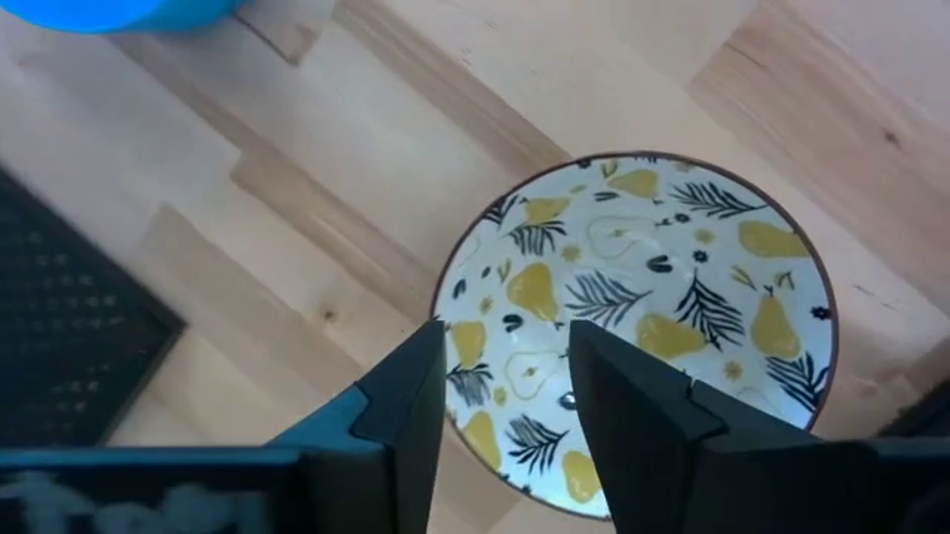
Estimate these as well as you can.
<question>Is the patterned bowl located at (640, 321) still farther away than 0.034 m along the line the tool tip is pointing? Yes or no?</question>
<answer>yes</answer>
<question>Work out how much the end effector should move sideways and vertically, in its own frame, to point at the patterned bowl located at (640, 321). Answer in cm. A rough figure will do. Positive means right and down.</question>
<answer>(5, 3)</answer>
